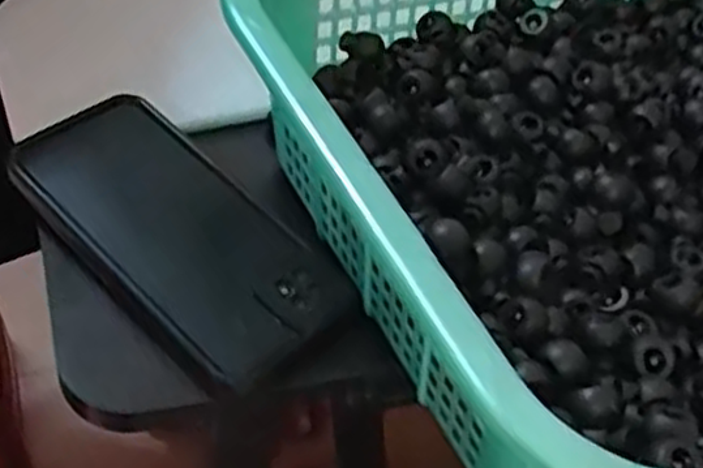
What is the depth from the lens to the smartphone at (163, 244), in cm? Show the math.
Opposite edges: (61, 121), (292, 354)
Real size parallel to the image plane ≈ 14.6 cm
Size in the image = √((292 − 61)² + (354 − 121)²) = 328 px
Focal length ≈ 870 px
Depth = focal length × real size / size in the image = 870 × 14.6 / 328 = 38.7 cm
